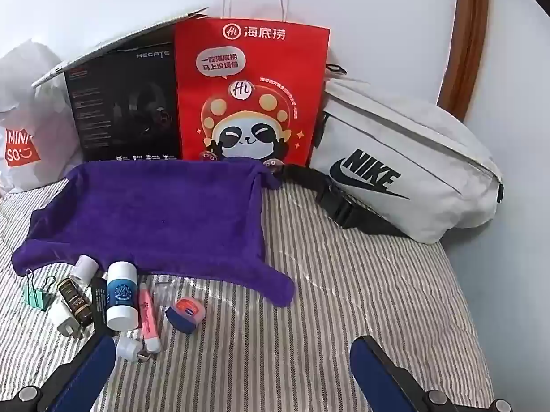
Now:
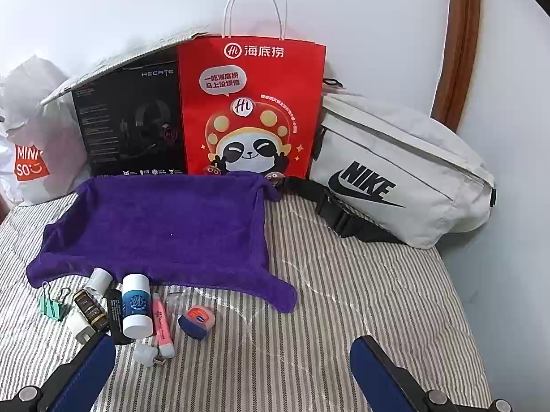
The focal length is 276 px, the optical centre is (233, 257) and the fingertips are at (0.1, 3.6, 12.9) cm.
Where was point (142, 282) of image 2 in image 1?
[129, 271]
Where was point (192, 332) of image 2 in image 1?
[180, 326]
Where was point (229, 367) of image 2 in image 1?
[220, 365]
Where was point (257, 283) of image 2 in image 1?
[252, 275]
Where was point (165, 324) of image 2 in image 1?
[151, 316]
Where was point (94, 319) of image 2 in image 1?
[78, 309]
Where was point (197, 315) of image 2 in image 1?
[186, 307]
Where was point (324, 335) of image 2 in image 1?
[322, 332]
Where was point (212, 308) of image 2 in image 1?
[202, 300]
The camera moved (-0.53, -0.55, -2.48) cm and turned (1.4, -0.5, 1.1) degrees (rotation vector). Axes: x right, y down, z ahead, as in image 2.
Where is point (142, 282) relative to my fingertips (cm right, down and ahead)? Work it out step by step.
Same point in image 1: (129, 271)
Lens distortion: too large to triangulate
Estimated depth ≈ 33.0 cm
Right of the camera ≈ -11.3 cm
Down from the camera ≈ 3.2 cm
From the fingertips = (right, down, depth) − fingertips = (-11.3, 3.2, 33.0) − (0.1, 3.6, 12.9) = (-11.4, -0.4, 20.1) cm
Between the fingers? no
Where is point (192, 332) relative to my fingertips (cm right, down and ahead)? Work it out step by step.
Same point in image 1: (180, 326)
Lens distortion: small
Without the rotation = (180, 326) rotated by (-1.4, 0.5, -1.1) degrees = (184, 334)
Disparity in x = 184 − 192 = -8 px, too small to triangulate
Estimated depth ≈ 30.9 cm
Right of the camera ≈ -4.8 cm
Down from the camera ≈ 8.7 cm
From the fingertips = (right, down, depth) − fingertips = (-4.8, 8.7, 30.9) − (0.1, 3.6, 12.9) = (-4.9, 5.1, 18.0) cm
Between the fingers? no
